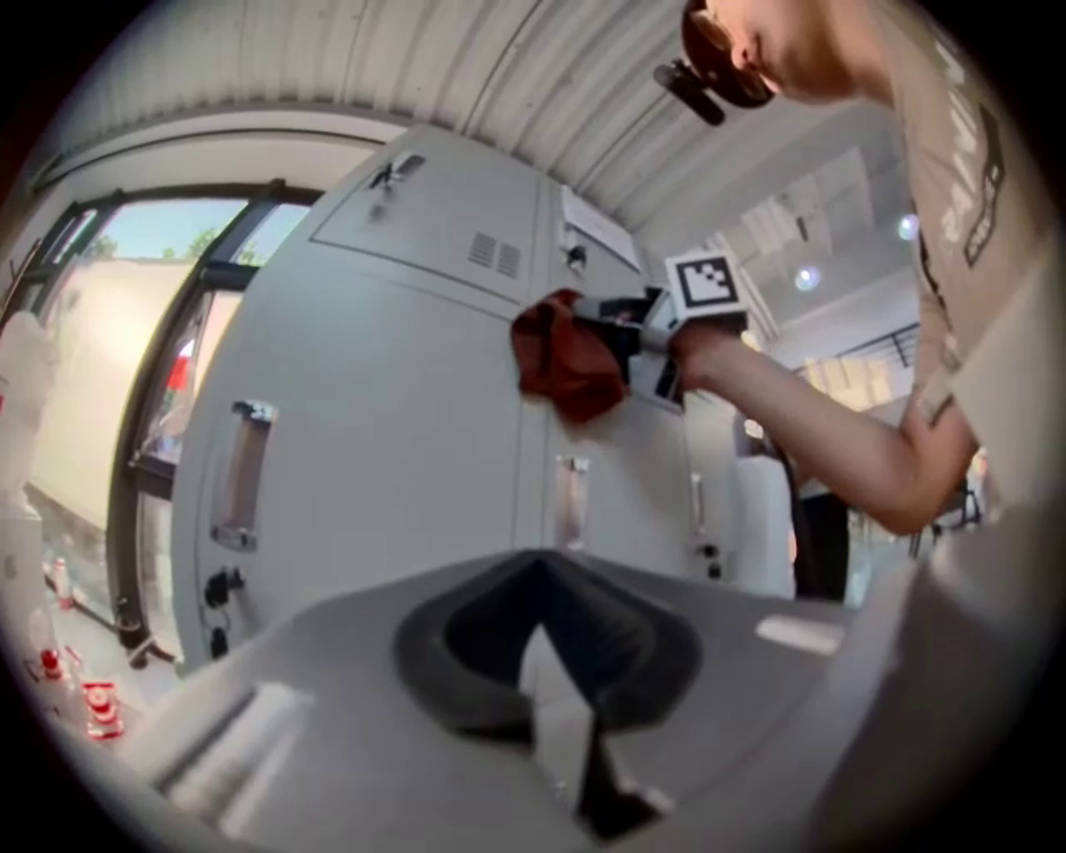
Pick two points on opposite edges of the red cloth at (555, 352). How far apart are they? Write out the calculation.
Physical size ≈ 13.9 cm
Endpoints: (531, 306), (591, 418)
Size in the image = √((591 − 531)² + (418 − 306)²) = 127 px
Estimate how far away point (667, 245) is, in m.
1.270
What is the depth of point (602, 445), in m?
0.299
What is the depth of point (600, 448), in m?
0.297
